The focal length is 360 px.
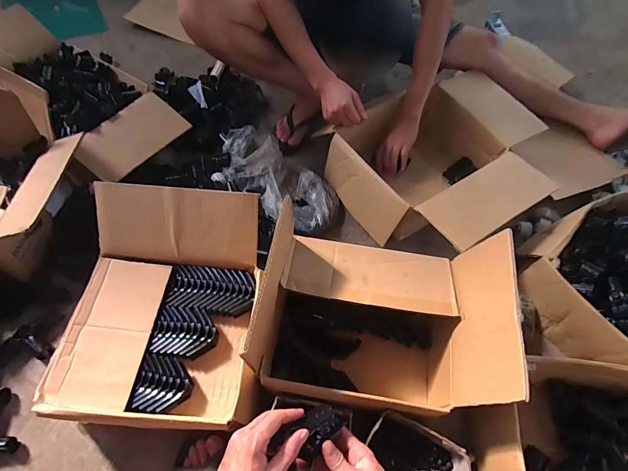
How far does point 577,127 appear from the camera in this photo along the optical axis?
952mm

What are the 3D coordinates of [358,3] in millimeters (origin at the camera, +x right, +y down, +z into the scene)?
(131, -685, 1097)

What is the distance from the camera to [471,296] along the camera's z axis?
1.905 feet

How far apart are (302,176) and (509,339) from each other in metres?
0.59

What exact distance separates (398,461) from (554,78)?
3.576 feet

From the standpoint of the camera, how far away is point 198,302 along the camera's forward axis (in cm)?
66.1

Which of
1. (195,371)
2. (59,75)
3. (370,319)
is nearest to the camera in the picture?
(195,371)

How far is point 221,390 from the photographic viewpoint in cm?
60.2

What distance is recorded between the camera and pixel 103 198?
2.158ft

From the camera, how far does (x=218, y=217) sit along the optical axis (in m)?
0.65

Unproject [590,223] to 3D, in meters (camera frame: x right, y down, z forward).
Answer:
(0.565, -0.023, 0.728)

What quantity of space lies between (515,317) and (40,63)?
117.9 centimetres

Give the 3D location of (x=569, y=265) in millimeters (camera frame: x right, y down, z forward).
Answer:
(501, 61, 695)

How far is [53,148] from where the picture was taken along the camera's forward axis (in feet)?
2.60

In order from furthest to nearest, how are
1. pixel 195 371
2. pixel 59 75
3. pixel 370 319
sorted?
pixel 59 75 → pixel 370 319 → pixel 195 371

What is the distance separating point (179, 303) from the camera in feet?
2.15

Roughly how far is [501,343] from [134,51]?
1398 mm

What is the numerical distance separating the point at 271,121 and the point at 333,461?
3.031 feet

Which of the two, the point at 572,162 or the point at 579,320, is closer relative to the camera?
the point at 579,320

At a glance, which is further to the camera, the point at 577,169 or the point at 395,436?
the point at 577,169

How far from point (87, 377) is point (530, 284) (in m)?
0.84

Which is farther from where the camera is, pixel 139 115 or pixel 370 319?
pixel 139 115

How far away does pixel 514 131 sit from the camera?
0.88m
